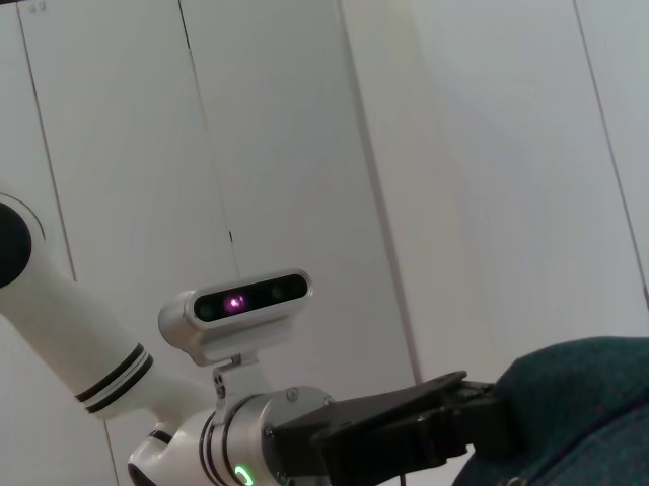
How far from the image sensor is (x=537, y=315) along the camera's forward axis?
89.4 centimetres

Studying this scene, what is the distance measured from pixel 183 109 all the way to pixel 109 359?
107.4cm

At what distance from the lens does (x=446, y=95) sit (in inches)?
39.90

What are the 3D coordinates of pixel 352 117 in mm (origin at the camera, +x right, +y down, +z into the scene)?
(51, -309, 1484)

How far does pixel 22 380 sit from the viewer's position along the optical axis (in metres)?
1.384

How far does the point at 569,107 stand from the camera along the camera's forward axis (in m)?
0.737

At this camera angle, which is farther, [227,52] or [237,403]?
[227,52]

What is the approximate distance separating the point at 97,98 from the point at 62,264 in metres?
0.391

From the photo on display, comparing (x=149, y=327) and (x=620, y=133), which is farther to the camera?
(x=149, y=327)

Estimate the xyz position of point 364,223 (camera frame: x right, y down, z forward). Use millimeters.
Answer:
(80, -53, 1473)

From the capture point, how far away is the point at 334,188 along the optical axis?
1471 millimetres

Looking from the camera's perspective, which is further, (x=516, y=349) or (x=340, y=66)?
(x=340, y=66)

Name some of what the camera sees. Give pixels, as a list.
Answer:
- bag (579,406)

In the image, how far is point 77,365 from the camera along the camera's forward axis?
0.458 meters

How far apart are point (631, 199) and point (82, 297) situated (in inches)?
22.09

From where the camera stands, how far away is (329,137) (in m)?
1.477

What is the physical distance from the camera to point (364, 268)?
1466mm

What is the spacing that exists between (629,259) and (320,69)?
38.29 inches
